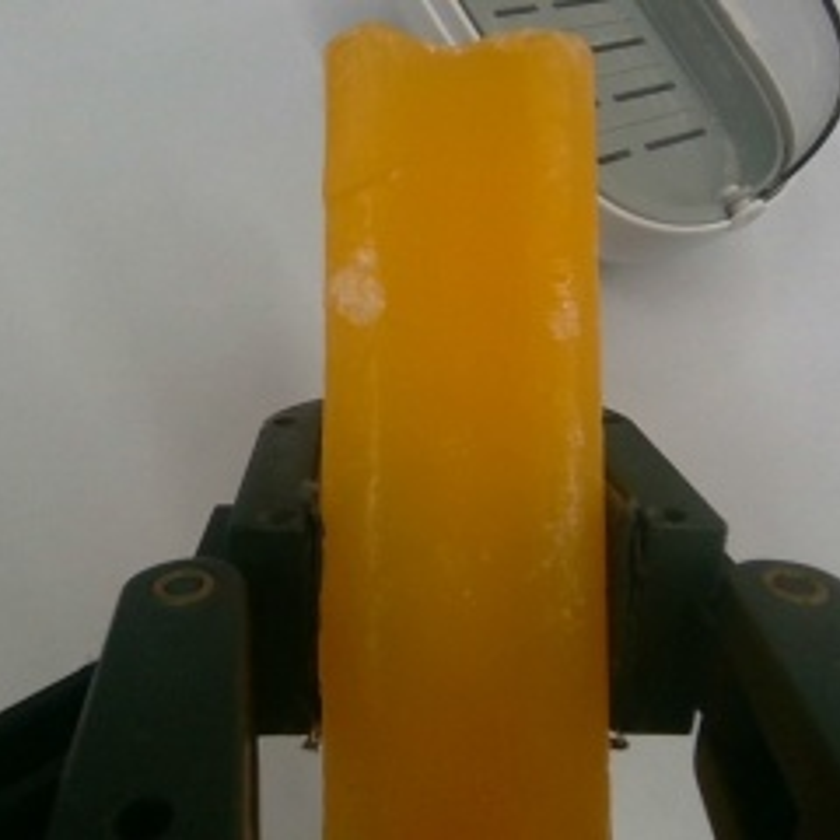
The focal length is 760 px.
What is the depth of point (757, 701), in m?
0.061
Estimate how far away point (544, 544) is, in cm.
7.9
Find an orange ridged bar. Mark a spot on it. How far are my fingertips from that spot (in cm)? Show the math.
Where the fingertips would meet: pixel (436, 463), depth ≈ 11.2 cm
Orange ridged bar: pixel (463, 460), depth ≈ 8.0 cm
Forward = object depth - fingertip depth = 8.0 - 11.2 = -3.2 cm
Right of the fingertips ≈ 0.0 cm
Down from the fingertips ≈ -0.2 cm
Straight-line distance = √(forward² + right² + down²) = √((-3.2)² + 0.0² + (-0.2)²) = 3.2 cm
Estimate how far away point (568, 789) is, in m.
0.077
